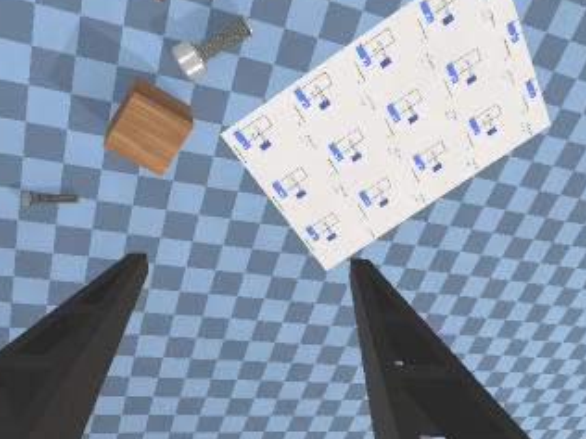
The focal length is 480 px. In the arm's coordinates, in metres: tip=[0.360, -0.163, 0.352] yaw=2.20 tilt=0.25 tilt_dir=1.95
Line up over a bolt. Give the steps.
Bolt: pixel (199, 56)
Where the gripper would land: (189, 54)
Gap right in the picture ≈ 0.008 m
Gap up in the picture ≈ -0.003 m
Picture right, in the arm's axes = (cos(yaw), sin(yaw)) = (cos(2.20), sin(2.20)) = (-0.589, 0.808)
Picture up, in the arm's axes = (-sin(yaw), cos(yaw)) = (-0.808, -0.589)
Move = gap right · picture right + gap up · picture up = 0.008 · (-0.589, 0.808) + (-0.003) · (-0.808, -0.589) = (-0.002, 0.008) m
Target = tip + move = (0.360, -0.163) + (-0.002, 0.008) = (0.358, -0.155) m
Length of the move = √((-0.002)² + 0.008²) = 0.008 m
Lined up before the move (within 0.02 m)? 0.008 < 0.02, so yes
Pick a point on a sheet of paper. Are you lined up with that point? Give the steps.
Sheet of paper: pixel (397, 113)
Where the gripper would land: (189, 54)
Gap right in the picture ≈ 0.202 m
Gap up in the picture ≈ -0.071 m
Picture right, in the arm's axes = (cos(yaw), sin(yaw)) = (cos(2.20), sin(2.20)) = (-0.589, 0.808)
Picture up, in the arm's axes = (-sin(yaw), cos(yaw)) = (-0.808, -0.589)
Move = gap right · picture right + gap up · picture up = 0.202 · (-0.589, 0.808) + (-0.071) · (-0.808, -0.589) = (-0.062, 0.205) m
Target = tip + move = (0.360, -0.163) + (-0.062, 0.205) = (0.298, 0.042) m
Length of the move = √((-0.062)² + 0.205²) = 0.214 m
Lined up (within 0.02 m)? 0.214 ≥ 0.02, so no
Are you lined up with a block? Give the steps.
Block: pixel (149, 126)
Where the gripper would land: (189, 54)
Gap right in the picture ≈ -0.036 m
Gap up in the picture ≈ -0.051 m
Picture right, in the arm's axes = (cos(yaw), sin(yaw)) = (cos(2.20), sin(2.20)) = (-0.589, 0.808)
Picture up, in the arm's axes = (-sin(yaw), cos(yaw)) = (-0.808, -0.589)
Move = gap right · picture right + gap up · picture up = -0.036 · (-0.589, 0.808) + (-0.051) · (-0.808, -0.589) = (0.062, 0.001) m
Target = tip + move = (0.360, -0.163) + (0.062, 0.001) = (0.422, -0.162) m
Length of the move = √(0.062² + 0.001²) = 0.062 m
Lined up (within 0.02 m)? 0.062 ≥ 0.02, so no
